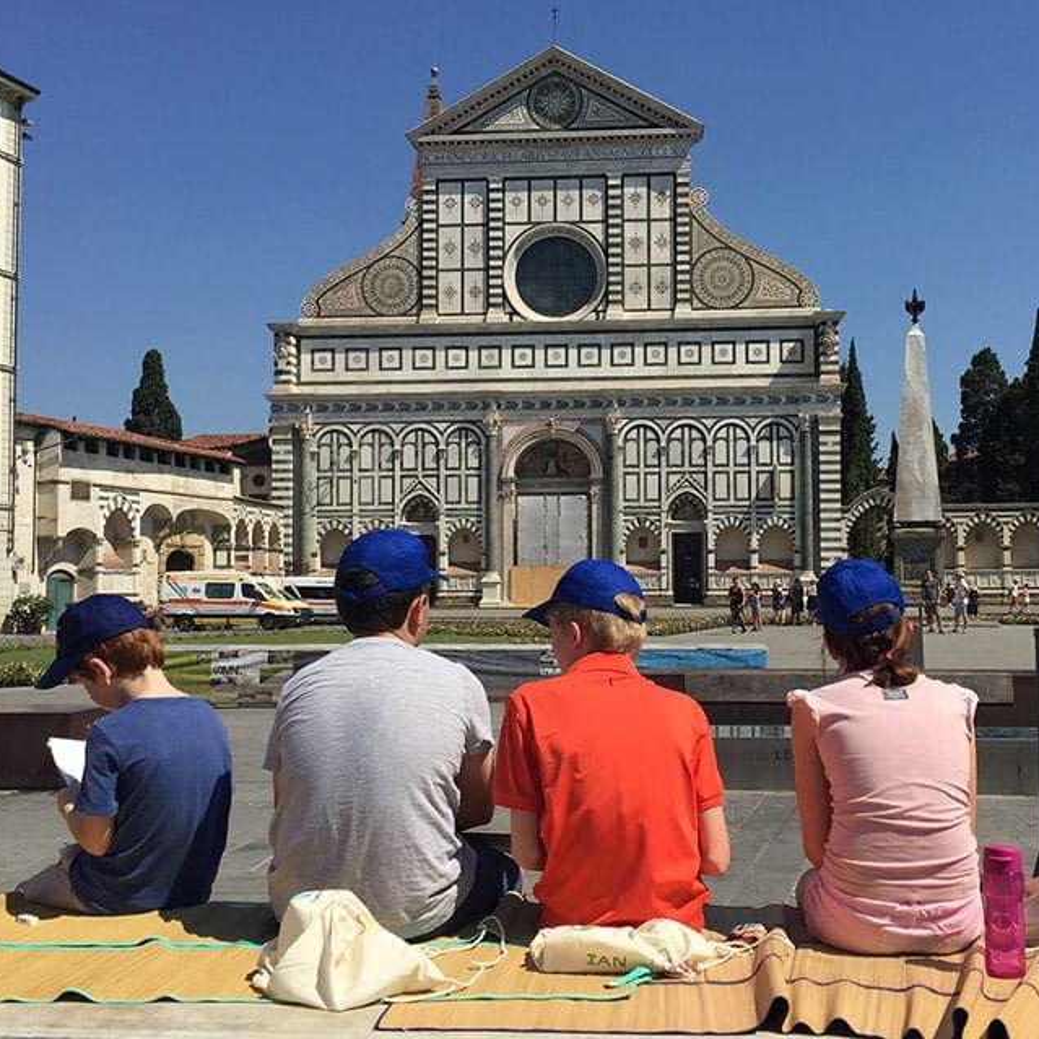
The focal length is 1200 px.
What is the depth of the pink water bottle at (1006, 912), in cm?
343.6
